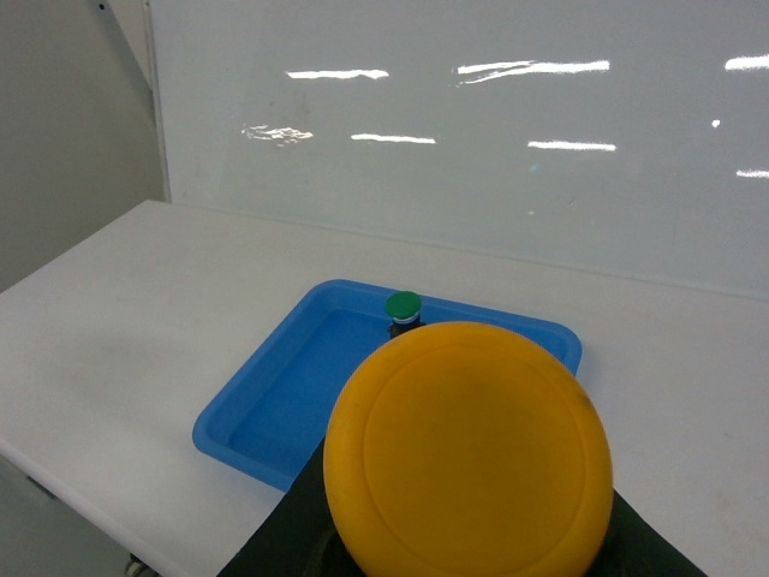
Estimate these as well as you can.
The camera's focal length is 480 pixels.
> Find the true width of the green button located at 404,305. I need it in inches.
Maybe 1.4 inches.
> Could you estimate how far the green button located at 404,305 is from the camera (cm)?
Looks like 48.1 centimeters.
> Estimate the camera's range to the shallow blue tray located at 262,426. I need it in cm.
Looks like 49.3 centimeters.
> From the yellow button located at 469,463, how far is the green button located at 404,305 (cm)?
~41.8 centimeters
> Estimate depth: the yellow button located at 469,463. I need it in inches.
The camera is 2.5 inches from the yellow button located at 469,463.
